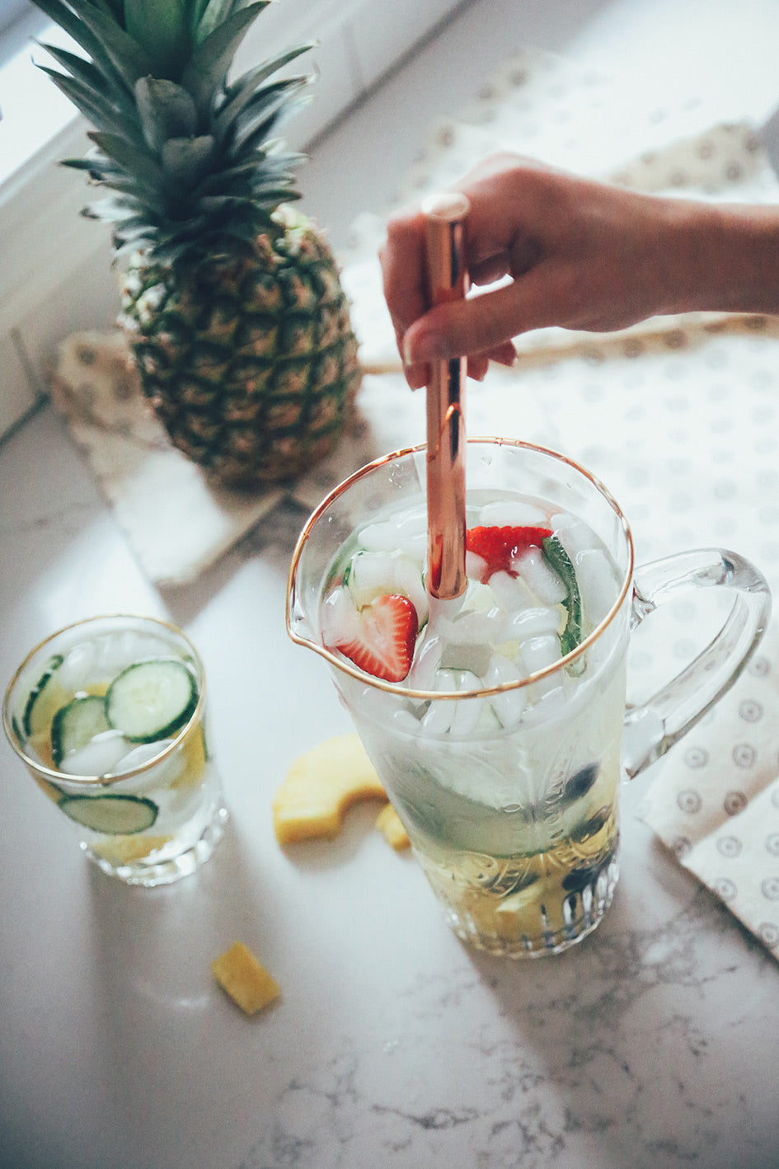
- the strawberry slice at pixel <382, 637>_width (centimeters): 3.4
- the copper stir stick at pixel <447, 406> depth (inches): 21.2
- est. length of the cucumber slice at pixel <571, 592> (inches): 1.8
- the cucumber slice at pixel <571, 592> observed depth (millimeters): 595
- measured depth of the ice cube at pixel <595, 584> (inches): 23.3
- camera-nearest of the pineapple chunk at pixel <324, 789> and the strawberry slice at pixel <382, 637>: strawberry slice
